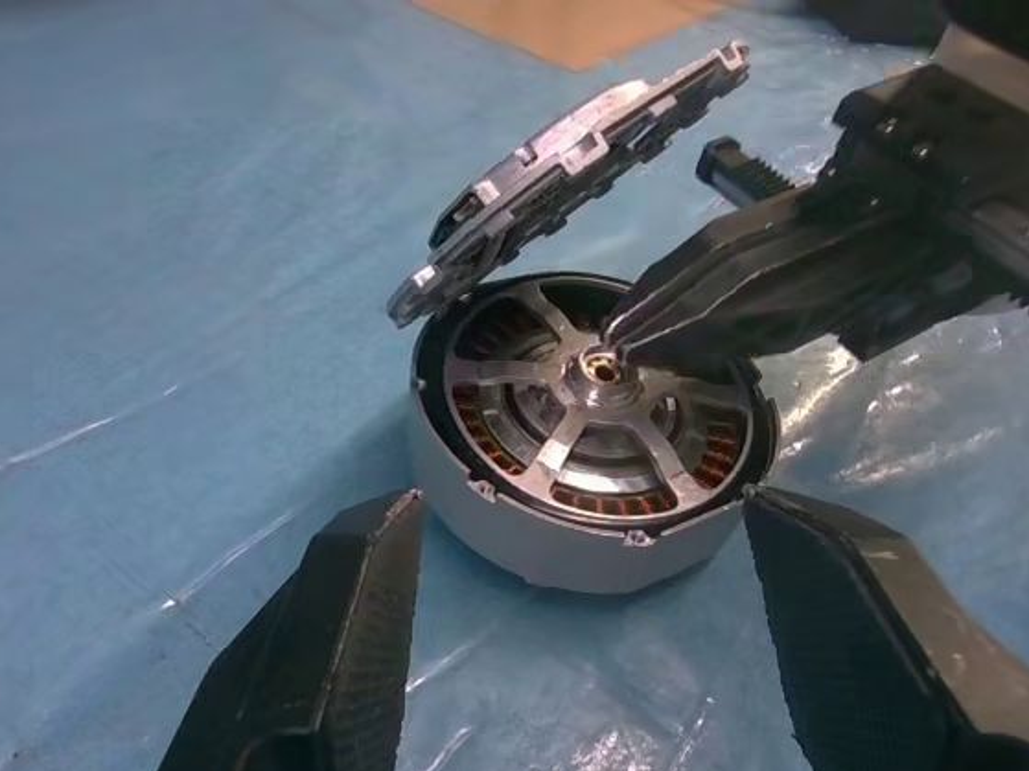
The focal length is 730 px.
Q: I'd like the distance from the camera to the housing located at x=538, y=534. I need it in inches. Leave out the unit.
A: 6.2
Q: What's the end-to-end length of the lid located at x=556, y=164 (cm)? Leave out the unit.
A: 8.4
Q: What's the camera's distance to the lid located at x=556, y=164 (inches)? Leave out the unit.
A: 5.2
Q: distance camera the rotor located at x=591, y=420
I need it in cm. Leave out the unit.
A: 17.0
